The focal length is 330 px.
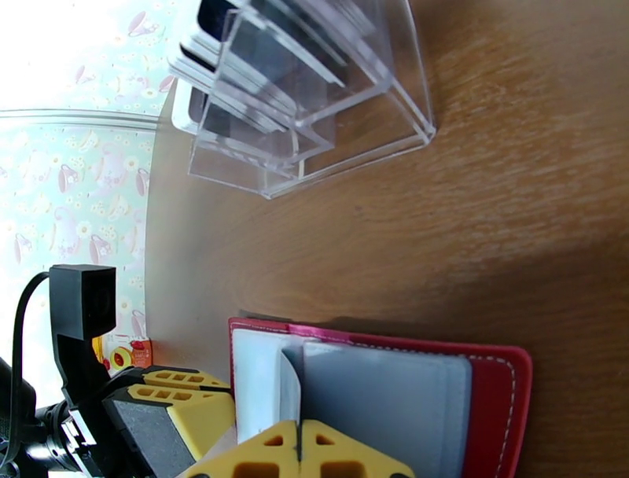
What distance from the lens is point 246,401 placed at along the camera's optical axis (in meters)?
0.158

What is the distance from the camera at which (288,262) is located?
0.146 m

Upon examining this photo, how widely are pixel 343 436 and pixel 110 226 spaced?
678mm

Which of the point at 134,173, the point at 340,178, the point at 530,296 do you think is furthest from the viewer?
the point at 134,173

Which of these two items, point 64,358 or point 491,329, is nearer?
point 491,329

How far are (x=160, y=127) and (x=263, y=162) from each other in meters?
0.575

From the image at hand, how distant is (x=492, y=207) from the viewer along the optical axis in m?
0.071

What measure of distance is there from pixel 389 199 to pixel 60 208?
0.701 m

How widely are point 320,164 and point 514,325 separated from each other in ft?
0.302

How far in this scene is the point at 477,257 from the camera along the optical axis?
0.074 meters

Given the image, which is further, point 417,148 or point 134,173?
point 134,173

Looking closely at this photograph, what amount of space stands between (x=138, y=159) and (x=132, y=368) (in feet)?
1.905

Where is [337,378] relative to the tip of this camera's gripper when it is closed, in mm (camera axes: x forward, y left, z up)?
(18, -7, 9)

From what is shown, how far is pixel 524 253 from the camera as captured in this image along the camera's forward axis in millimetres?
63

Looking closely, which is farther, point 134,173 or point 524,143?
point 134,173

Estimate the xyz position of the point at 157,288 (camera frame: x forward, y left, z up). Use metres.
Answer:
(0.454, 0.226, -0.042)

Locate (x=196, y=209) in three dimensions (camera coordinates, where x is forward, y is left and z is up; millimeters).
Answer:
(275, 99, 43)

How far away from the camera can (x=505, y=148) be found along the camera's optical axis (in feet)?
0.218

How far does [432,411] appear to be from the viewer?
0.076 m

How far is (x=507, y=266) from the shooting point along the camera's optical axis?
0.067 metres

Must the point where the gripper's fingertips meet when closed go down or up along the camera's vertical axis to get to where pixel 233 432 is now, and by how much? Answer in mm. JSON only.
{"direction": "down", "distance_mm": 48}

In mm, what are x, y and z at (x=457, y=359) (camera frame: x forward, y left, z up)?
(72, -36, -24)

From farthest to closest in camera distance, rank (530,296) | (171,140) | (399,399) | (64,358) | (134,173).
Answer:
(134,173)
(171,140)
(64,358)
(399,399)
(530,296)

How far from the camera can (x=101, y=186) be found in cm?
58.1

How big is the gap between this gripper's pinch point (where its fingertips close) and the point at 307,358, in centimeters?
3.4

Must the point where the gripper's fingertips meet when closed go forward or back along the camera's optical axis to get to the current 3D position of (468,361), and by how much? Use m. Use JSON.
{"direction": "back", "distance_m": 0.019}

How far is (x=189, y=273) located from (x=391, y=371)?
239mm
